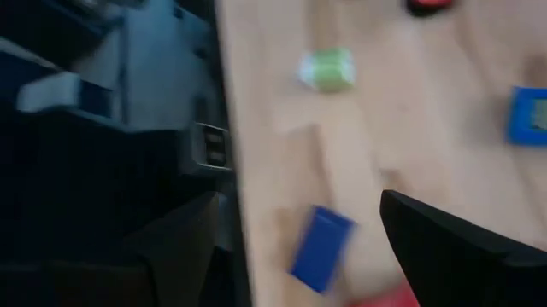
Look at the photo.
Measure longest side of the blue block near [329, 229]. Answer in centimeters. 6.3
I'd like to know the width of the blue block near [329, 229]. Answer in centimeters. 3.3
